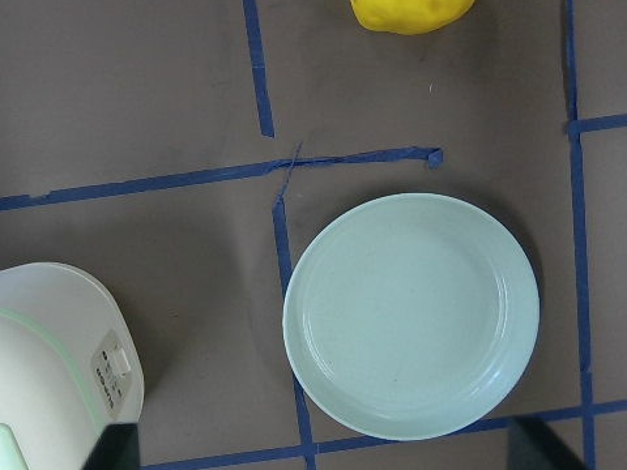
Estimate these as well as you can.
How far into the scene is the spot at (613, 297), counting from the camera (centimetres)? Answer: The spot at (613, 297) sits about 51.2 cm away.
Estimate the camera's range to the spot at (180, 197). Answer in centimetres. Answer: 46.6 cm, roughly.
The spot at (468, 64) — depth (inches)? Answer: The camera is 18.3 in from the spot at (468, 64).
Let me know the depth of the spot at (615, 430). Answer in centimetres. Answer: It's 53.6 cm away.
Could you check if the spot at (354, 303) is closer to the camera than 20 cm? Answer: nope
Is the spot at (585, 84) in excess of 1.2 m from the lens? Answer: nope
